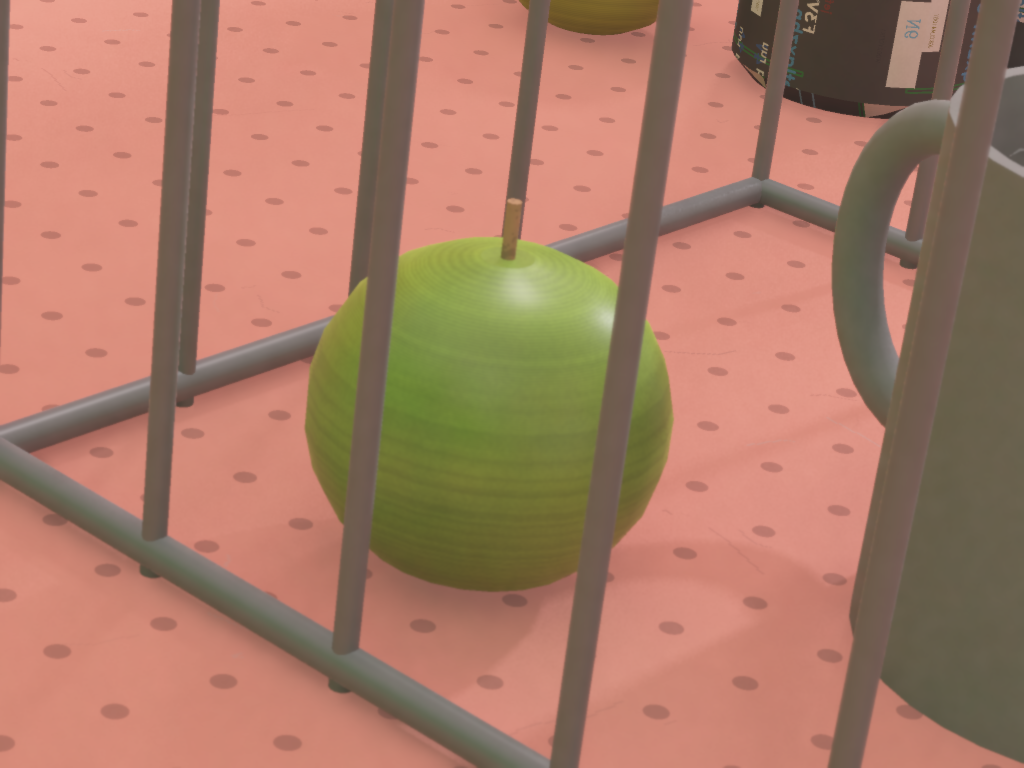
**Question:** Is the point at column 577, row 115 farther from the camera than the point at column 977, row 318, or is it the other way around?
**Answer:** point at column 577, row 115

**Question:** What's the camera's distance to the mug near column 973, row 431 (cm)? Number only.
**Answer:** 39.0

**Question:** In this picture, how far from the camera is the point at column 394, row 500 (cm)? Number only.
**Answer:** 40.4

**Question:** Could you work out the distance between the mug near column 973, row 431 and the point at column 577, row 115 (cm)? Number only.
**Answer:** 29.3

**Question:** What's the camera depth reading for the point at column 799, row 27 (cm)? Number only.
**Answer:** 68.4

